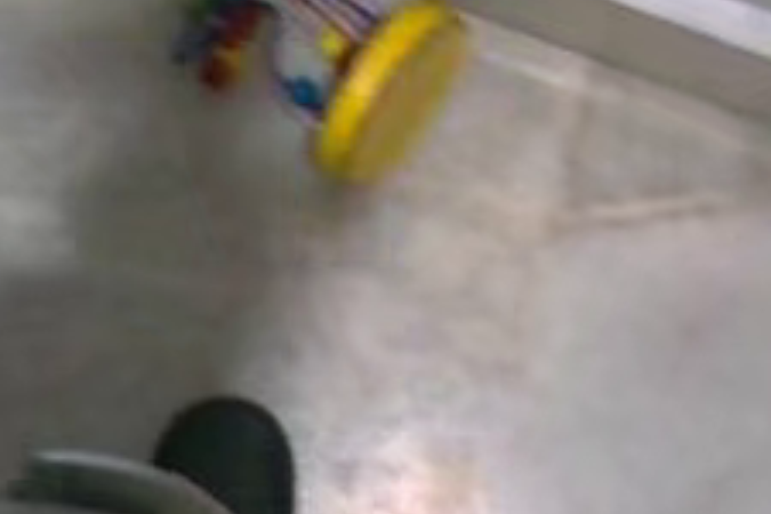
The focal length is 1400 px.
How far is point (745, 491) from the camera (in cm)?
63.4
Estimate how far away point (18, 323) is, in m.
0.64
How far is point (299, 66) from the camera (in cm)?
62.2
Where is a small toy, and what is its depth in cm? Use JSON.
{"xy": [368, 73], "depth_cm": 54.1}
